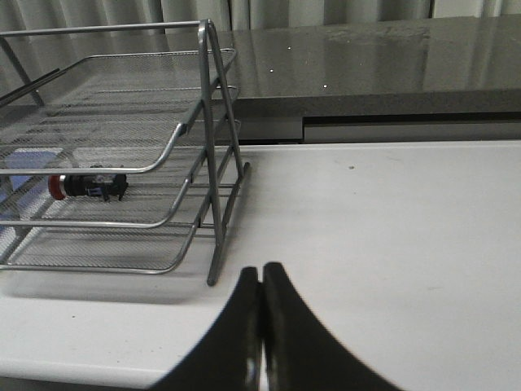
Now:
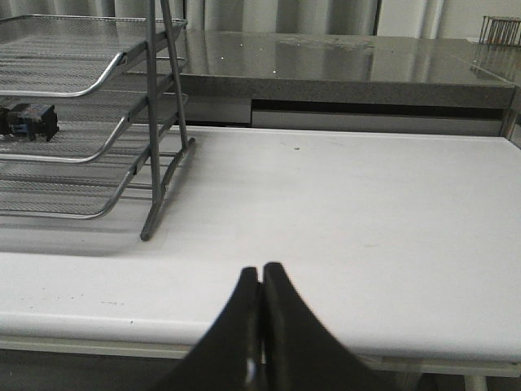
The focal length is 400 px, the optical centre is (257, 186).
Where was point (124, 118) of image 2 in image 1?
[186, 181]
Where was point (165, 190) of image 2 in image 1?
[226, 229]
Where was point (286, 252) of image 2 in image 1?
[347, 297]
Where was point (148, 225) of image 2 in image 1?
[213, 269]
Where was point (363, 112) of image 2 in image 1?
[421, 121]
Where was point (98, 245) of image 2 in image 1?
[170, 292]
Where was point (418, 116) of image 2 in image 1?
[481, 122]
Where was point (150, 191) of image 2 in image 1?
[212, 230]
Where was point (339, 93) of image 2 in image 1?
[395, 105]
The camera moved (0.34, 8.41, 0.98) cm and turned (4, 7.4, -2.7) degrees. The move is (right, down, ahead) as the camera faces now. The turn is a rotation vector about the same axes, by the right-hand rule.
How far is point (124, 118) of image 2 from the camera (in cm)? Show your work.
In image 1: (186, 181)
Lens distortion: small
With the camera's turn undone = (186, 181) rotated by (-4, -7.4, 2.7) degrees = (131, 205)
Shift in y = 205 − 118 = 87 px
Pixels from centre = 205 − 186 = 19 px
Depth = (focal length × move down − pixels from centre × move ahead) ÷ shift = (400 × 8.41 − 19 × 0.98) ÷ 87 = (3364 − 18.62) ÷ 87 = 3345.38 ÷ 87 = 38.5 cm
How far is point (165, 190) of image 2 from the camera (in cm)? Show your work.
In image 1: (226, 229)
Lens distortion: small
With the camera's turn undone = (226, 229) rotated by (-4, -7.4, 2.7) degrees = (170, 256)
Shift in y = 256 − 190 = 66 px
Pixels from centre = 256 − 186 = 70 px
Depth = (focal length × move down − pixels from centre × move ahead) ÷ shift = (400 × 8.41 − 70 × 0.98) ÷ 66 = (3364 − 68.6) ÷ 66 = 3295.4 ÷ 66 = 49.9 cm
